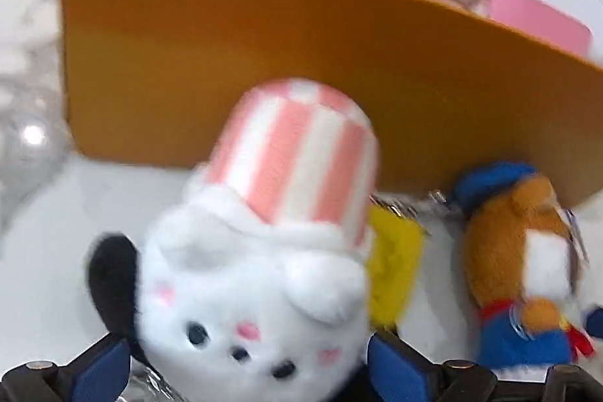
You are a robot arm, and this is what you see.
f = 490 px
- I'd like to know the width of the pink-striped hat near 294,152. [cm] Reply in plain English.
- The pink-striped hat near 294,152 has a width of 5.0 cm.
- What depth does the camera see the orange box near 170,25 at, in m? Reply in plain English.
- The distance from the camera to the orange box near 170,25 is 0.142 m.
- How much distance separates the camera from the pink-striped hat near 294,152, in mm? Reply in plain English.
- Along the camera's viewing axis, the pink-striped hat near 294,152 is 137 mm out.
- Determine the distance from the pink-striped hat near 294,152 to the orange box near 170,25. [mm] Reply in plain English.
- The estimated distance from the orange box near 170,25 to the pink-striped hat near 294,152 is 56 mm.
